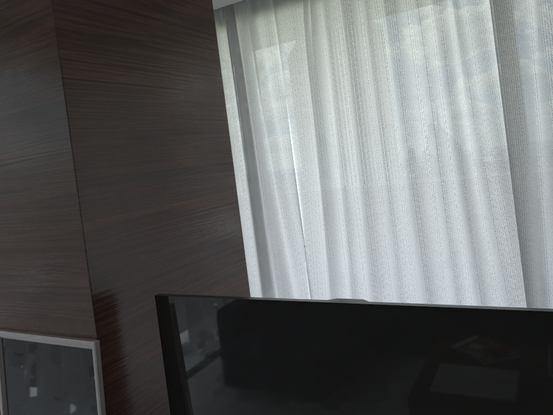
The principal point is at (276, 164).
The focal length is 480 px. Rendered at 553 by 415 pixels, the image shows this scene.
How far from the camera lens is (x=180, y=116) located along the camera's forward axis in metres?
1.78

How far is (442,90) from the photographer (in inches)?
91.2

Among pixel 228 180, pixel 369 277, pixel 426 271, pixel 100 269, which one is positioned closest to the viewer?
pixel 100 269

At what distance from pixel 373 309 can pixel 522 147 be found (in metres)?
1.38

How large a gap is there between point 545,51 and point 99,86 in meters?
1.77

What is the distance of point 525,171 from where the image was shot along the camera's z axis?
6.93 ft

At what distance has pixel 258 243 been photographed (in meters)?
2.85

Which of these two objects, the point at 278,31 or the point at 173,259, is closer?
the point at 173,259

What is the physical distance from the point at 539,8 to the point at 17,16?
198cm

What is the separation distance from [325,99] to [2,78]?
62.2 inches

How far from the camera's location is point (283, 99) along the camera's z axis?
271cm

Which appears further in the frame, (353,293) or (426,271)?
(353,293)

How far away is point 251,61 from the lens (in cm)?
279

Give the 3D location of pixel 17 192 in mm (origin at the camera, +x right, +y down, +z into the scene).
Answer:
(-816, 87, 1500)

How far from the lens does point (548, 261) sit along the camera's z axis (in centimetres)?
213

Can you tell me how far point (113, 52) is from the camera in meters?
1.53

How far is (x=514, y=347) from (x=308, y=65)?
6.10ft

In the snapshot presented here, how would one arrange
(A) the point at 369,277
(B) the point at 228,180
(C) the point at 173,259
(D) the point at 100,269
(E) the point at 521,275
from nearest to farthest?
(D) the point at 100,269
(C) the point at 173,259
(B) the point at 228,180
(E) the point at 521,275
(A) the point at 369,277

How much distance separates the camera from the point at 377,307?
3.63ft

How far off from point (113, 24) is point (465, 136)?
163 centimetres

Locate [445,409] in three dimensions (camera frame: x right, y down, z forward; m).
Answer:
(0.37, 0.54, 1.05)

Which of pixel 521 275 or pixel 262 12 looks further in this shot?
pixel 262 12

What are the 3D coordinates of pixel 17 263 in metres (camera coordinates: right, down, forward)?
(-0.83, 0.32, 1.53)
